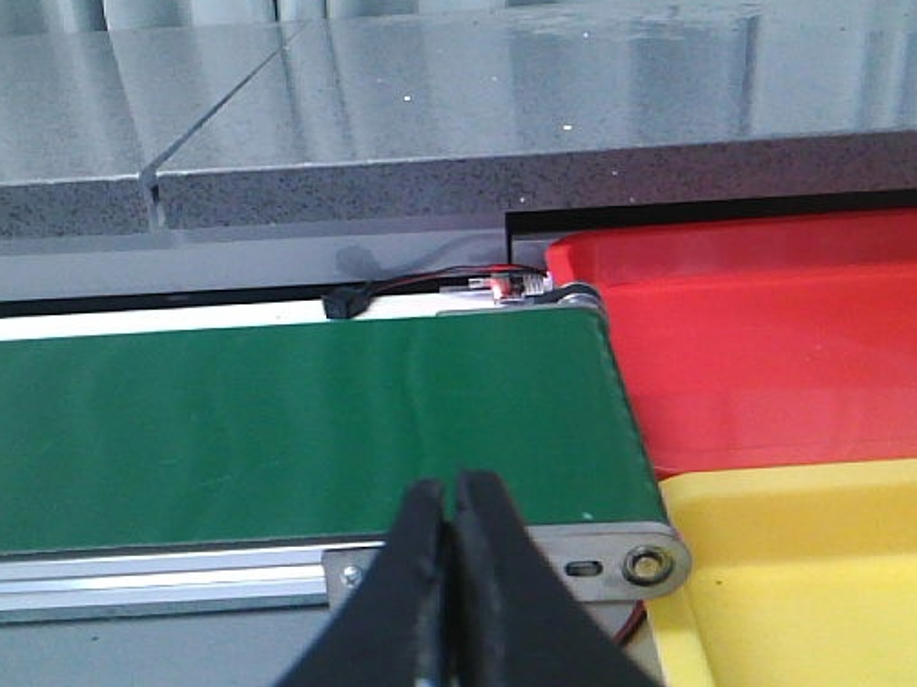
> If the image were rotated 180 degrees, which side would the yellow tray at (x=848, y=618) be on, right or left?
left
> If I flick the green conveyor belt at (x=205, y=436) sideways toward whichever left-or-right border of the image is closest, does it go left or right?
left
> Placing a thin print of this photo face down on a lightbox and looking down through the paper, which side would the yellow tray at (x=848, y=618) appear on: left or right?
left
